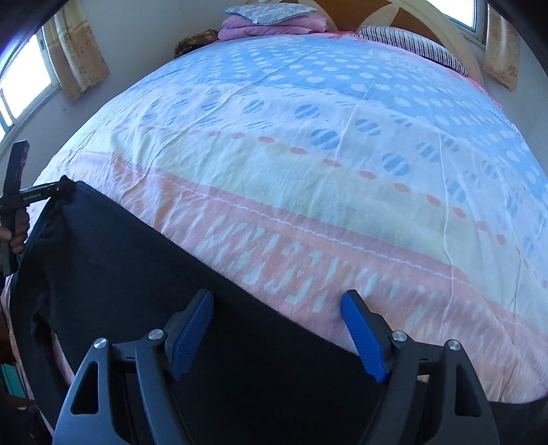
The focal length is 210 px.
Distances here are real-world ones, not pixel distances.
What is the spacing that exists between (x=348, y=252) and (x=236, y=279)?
0.07 meters

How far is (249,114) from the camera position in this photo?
0.23 meters

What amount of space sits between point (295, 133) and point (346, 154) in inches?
2.29

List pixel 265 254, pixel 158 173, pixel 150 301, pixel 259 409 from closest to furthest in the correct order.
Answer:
1. pixel 259 409
2. pixel 150 301
3. pixel 265 254
4. pixel 158 173

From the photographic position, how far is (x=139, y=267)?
118mm

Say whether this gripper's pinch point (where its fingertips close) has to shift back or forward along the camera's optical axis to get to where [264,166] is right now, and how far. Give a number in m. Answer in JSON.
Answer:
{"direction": "forward", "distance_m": 0.048}

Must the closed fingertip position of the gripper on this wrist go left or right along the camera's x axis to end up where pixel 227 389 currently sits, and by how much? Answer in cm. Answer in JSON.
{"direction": "left", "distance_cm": 2.4}

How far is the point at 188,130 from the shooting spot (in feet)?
0.76

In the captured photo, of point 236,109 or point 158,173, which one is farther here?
point 236,109

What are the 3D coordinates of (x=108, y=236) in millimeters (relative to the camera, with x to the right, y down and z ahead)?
(-142, 0, 136)

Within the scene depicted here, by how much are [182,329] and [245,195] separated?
0.373 feet

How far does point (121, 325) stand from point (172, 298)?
0.141 feet

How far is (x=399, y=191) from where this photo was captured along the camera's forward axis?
152mm

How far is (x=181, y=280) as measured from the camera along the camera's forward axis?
0.375ft

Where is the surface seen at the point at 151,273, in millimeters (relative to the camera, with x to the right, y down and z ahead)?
(-79, 24, 115)

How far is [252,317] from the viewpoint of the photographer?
0.340 feet

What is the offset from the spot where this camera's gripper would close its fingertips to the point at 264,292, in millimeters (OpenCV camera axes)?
(-8, -4, -10)

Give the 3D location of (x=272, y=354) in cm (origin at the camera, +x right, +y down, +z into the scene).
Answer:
(-0.2, 5.7, 9.0)

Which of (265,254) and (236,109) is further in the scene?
(236,109)

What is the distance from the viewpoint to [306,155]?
18.0cm

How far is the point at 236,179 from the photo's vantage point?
0.567ft

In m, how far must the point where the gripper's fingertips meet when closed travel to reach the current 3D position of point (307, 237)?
0.04

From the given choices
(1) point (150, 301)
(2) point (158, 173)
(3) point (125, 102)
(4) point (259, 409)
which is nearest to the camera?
(4) point (259, 409)

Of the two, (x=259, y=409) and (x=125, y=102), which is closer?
(x=259, y=409)

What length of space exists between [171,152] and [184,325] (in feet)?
0.68

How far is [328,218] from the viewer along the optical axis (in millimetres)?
144

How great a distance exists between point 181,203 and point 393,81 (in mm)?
440
